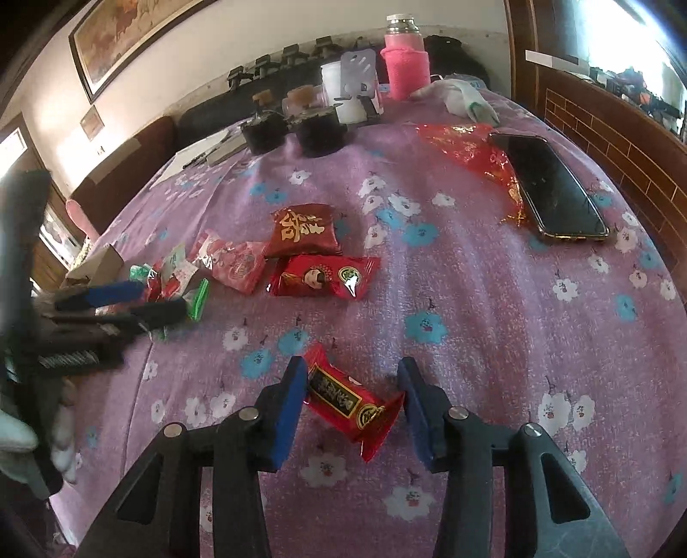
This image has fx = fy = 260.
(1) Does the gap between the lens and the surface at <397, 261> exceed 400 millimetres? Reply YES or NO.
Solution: NO
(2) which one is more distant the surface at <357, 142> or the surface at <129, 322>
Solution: the surface at <357, 142>
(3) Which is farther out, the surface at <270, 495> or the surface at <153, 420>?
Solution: the surface at <153, 420>
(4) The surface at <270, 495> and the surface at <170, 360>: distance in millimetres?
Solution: 125 millimetres
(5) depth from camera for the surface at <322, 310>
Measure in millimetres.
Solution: 159 millimetres
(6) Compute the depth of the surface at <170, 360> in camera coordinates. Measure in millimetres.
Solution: 162 millimetres
